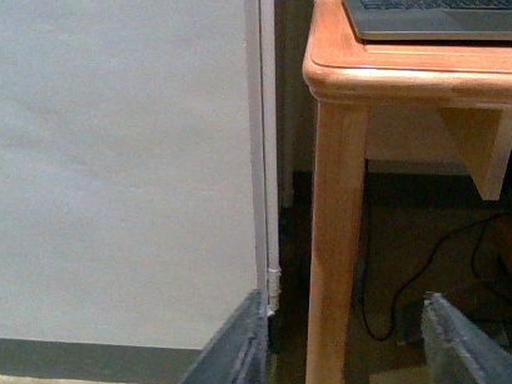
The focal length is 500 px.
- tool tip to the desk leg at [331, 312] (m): 0.388
